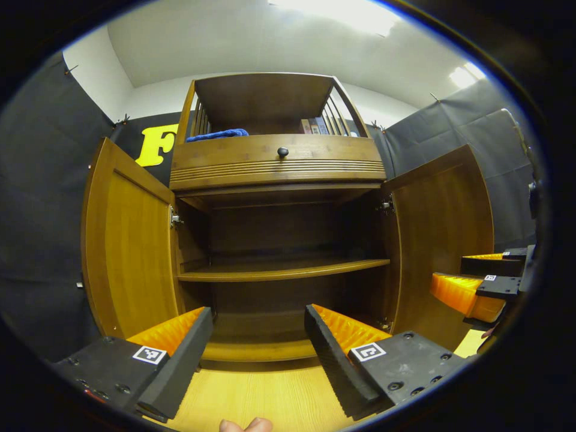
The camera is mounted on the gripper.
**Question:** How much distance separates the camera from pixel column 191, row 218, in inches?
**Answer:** Roughly 21.4 in from the viewpoint.

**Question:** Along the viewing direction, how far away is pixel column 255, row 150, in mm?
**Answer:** Its depth is about 452 mm.

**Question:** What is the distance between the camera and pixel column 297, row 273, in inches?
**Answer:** About 16.2 in.

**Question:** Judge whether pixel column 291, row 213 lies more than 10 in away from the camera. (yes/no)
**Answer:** yes

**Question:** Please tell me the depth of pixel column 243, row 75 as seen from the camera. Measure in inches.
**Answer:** It's 21.5 in away.

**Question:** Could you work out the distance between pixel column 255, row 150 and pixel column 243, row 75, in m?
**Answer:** That's roughly 0.455 m.

